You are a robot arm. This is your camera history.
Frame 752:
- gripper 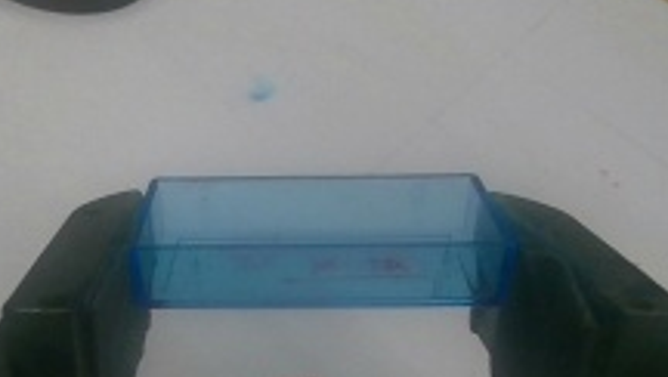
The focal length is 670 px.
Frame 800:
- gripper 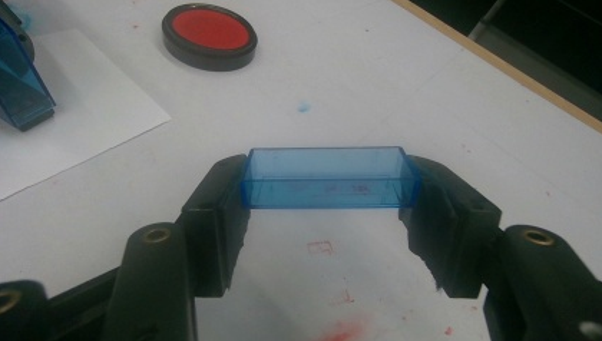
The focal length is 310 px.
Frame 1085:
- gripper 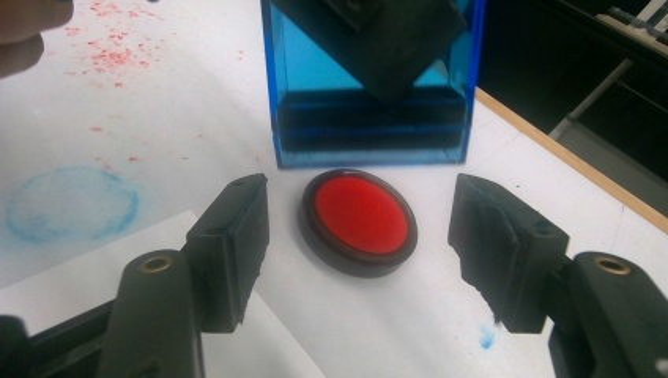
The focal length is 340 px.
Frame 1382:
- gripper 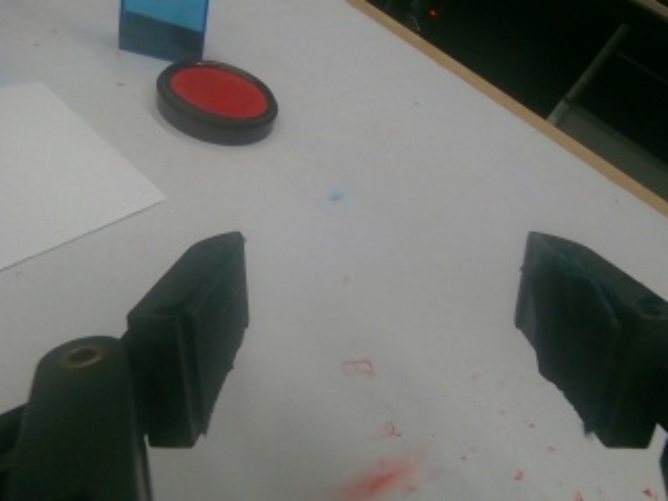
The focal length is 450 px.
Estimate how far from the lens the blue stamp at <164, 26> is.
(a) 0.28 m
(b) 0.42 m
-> (a) 0.28 m
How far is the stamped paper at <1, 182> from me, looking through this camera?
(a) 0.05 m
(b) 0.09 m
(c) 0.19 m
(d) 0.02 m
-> (c) 0.19 m
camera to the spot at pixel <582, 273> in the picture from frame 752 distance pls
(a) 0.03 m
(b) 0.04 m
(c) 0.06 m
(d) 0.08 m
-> (d) 0.08 m
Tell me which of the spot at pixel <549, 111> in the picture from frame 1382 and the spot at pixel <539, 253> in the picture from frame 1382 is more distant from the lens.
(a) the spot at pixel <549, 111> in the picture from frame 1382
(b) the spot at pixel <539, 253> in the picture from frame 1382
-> (a) the spot at pixel <549, 111> in the picture from frame 1382
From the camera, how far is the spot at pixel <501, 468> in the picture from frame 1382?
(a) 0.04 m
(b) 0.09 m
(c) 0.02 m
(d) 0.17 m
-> (d) 0.17 m
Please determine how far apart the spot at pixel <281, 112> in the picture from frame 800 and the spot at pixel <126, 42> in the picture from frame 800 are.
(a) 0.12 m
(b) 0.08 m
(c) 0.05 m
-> (a) 0.12 m
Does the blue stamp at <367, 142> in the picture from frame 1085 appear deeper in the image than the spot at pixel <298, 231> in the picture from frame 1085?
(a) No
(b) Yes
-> (a) No
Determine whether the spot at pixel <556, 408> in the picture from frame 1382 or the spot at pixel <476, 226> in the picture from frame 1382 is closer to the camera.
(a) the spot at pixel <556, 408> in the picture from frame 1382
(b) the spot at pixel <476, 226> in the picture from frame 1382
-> (a) the spot at pixel <556, 408> in the picture from frame 1382
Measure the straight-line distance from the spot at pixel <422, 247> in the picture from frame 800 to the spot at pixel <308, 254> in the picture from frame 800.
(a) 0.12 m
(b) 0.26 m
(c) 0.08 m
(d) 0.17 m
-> (c) 0.08 m
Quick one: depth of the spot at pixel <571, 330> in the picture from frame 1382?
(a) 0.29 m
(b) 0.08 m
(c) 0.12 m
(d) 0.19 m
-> (b) 0.08 m
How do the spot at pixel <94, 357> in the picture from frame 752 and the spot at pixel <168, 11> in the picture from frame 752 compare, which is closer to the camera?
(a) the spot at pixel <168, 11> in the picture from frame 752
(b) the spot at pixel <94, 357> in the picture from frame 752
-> (b) the spot at pixel <94, 357> in the picture from frame 752
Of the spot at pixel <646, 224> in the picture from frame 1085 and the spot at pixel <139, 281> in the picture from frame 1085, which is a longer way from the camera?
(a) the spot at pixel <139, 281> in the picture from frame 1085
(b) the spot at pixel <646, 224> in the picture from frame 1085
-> (b) the spot at pixel <646, 224> in the picture from frame 1085
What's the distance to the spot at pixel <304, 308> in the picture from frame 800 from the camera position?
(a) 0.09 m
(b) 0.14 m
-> (b) 0.14 m
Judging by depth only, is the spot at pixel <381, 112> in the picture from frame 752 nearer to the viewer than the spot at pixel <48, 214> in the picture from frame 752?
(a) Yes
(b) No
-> (b) No
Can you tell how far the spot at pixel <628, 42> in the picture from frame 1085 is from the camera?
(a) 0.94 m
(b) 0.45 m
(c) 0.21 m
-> (a) 0.94 m
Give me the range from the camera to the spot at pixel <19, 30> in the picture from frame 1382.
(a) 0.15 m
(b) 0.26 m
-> (b) 0.26 m
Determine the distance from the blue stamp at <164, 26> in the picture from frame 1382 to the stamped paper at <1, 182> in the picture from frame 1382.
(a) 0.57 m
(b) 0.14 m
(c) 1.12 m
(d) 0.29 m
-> (b) 0.14 m
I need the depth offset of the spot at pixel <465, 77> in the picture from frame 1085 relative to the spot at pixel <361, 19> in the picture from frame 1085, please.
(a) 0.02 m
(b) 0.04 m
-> (a) 0.02 m
